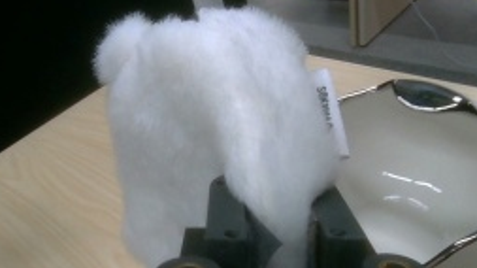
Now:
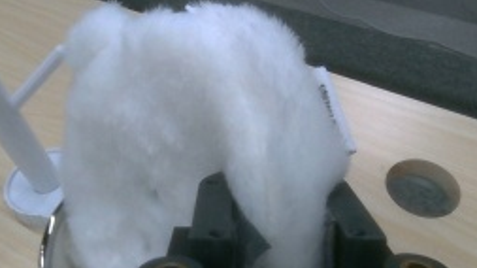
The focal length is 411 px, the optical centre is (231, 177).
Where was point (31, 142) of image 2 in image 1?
hidden
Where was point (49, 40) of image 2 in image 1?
hidden
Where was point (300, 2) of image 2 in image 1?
[424, 57]
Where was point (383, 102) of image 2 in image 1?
out of view
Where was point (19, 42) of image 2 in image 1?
hidden
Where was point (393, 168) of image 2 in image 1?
out of view
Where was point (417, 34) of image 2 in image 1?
out of view
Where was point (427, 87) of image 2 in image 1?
out of view
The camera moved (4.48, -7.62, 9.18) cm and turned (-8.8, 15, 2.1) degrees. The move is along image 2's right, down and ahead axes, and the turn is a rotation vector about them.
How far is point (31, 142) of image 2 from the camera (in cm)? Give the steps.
In image 1: hidden, so can't triangulate
Depth ≈ 25.0 cm
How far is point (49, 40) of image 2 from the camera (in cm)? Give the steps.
In image 1: hidden, so can't triangulate
Depth ≈ 41.2 cm
